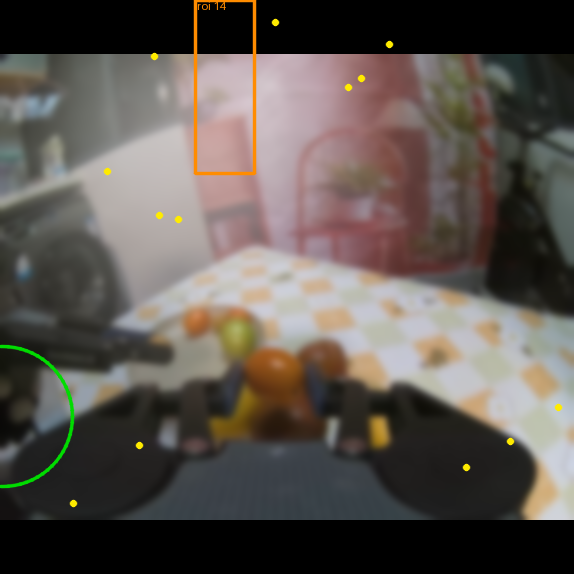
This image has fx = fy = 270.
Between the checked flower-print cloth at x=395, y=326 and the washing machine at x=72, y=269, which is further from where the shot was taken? The washing machine
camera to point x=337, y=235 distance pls 93 cm
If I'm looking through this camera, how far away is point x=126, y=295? 135 cm
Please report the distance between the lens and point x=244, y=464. 5 cm
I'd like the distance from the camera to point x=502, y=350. 26 cm
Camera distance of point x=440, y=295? 40 cm
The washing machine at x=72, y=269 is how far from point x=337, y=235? 121 cm
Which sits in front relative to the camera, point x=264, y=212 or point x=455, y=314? Point x=455, y=314
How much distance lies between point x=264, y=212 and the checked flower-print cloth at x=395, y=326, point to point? 66 cm
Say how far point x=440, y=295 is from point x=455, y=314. 6 cm
